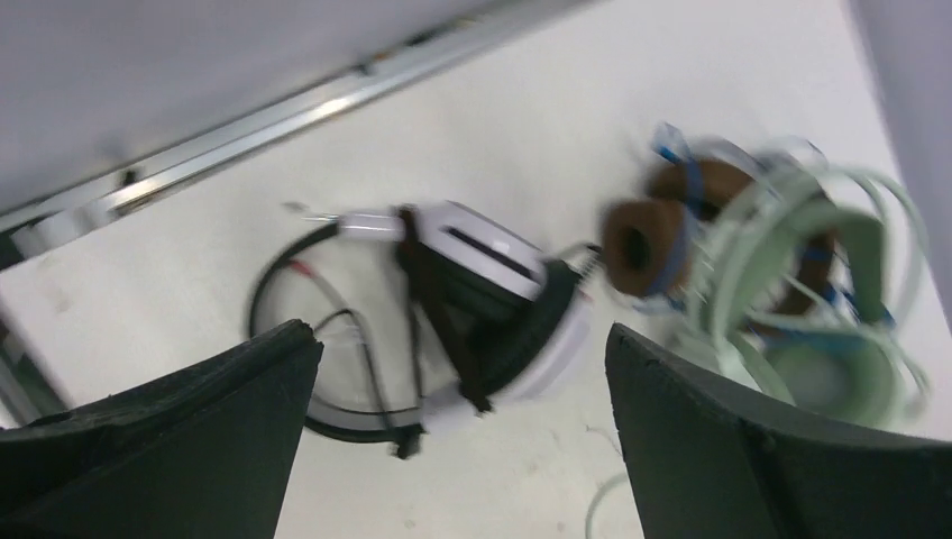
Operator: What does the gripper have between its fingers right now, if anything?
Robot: Nothing, it isn't holding anything
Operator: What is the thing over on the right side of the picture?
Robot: It looks like a pale green headset with brown padding and some blue strips around it.
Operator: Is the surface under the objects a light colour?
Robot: Yes, the surface is white or very pale.
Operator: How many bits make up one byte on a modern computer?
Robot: Eight bits
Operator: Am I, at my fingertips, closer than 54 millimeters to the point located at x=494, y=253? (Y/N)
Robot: N
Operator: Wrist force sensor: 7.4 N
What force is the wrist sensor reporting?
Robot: The wrist sensor is reporting 7.4 N.
